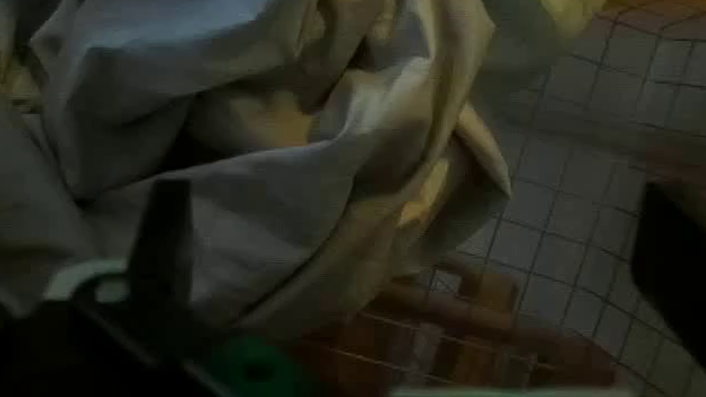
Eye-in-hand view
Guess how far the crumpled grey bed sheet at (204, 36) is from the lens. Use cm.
Estimated at 39.3 cm.
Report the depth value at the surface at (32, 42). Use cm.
47.8 cm.
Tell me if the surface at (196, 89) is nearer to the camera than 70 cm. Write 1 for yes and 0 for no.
1
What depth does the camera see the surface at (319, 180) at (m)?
Roughly 0.403 m.
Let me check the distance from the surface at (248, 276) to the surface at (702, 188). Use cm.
That's roughly 32.6 cm.
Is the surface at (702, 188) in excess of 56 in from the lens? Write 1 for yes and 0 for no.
0
